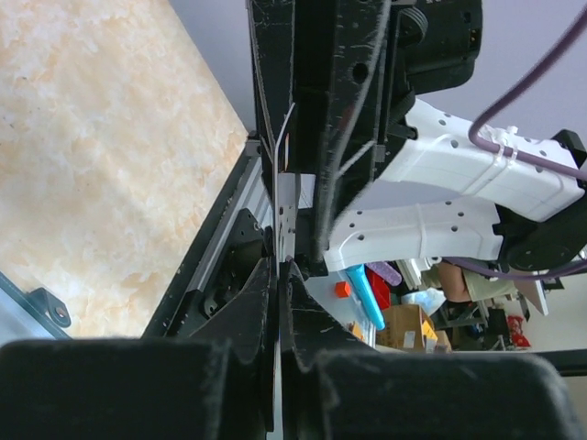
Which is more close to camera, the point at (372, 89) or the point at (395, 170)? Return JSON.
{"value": "point at (372, 89)"}

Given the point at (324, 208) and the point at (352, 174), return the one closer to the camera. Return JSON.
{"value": "point at (324, 208)"}

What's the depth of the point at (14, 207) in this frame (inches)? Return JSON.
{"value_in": 12.3}

